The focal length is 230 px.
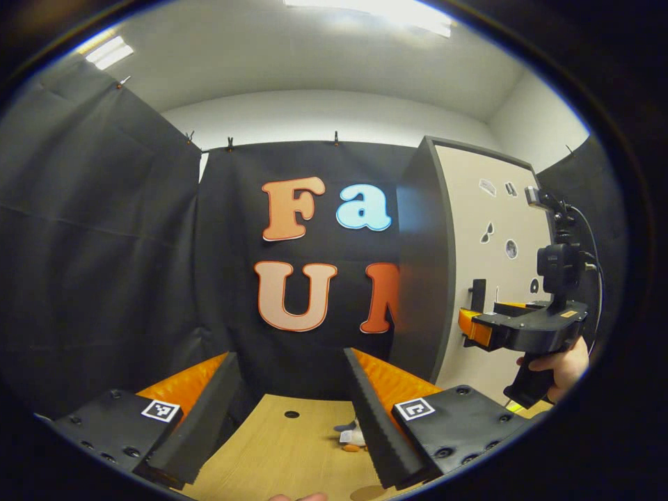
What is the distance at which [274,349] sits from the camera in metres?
0.782

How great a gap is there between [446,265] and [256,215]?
0.739m

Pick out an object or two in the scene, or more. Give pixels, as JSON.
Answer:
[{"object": "table", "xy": [277, 453]}, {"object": "toy penguin", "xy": [351, 437]}]

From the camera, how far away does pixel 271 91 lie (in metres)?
1.651

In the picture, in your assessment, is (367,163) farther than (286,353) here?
Yes

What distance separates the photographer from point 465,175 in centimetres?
43.1

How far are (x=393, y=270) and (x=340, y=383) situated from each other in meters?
0.554

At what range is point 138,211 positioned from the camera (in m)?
0.497

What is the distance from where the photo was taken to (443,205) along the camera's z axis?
1.391ft

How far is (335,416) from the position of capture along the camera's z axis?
619 mm

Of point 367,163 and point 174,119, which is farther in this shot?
point 174,119

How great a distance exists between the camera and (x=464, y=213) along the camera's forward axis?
0.412 m

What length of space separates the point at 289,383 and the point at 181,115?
2.724 metres

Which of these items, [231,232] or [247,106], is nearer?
[231,232]

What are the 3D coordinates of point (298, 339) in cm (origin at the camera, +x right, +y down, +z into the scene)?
(-12.3, 38.3, 78.5)

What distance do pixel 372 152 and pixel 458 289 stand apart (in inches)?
36.15

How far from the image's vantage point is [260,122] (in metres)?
1.519

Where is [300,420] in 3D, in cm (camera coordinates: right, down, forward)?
(-7.8, 68.7, 56.8)
